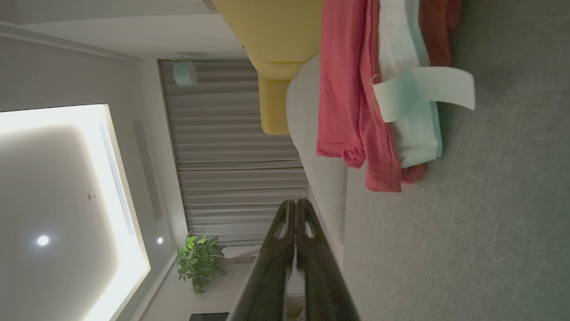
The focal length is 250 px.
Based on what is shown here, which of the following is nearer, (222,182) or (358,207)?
(358,207)

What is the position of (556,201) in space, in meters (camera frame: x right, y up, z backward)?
(0.110, -0.016, -0.091)

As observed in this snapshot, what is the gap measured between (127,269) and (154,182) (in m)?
1.237

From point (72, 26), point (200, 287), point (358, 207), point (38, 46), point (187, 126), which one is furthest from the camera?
point (187, 126)

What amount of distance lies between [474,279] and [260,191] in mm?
3877

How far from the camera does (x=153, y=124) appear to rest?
361.2 cm

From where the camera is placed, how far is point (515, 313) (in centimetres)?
10.2

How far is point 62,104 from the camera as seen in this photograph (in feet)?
7.356

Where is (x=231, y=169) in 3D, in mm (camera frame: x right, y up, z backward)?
(-826, -137, -3856)

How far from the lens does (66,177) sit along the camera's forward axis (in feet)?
7.715

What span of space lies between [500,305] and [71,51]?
325.7 cm

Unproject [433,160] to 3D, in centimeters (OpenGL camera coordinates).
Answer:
(10.2, 0.0, -16.7)

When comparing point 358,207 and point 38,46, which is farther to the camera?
point 38,46

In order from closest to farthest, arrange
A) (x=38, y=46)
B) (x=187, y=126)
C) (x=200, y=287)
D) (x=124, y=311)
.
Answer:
(x=38, y=46)
(x=124, y=311)
(x=200, y=287)
(x=187, y=126)

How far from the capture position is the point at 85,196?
2564 mm

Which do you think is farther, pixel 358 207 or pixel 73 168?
pixel 73 168

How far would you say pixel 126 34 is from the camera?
2.114 meters

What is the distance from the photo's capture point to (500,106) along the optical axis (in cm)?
11.9

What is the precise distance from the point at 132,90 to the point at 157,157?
0.951 metres

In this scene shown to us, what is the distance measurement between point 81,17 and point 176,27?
57.6cm

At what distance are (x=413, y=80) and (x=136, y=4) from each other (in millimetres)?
2008

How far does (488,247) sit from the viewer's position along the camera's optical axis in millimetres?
120

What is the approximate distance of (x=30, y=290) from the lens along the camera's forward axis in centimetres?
185.4
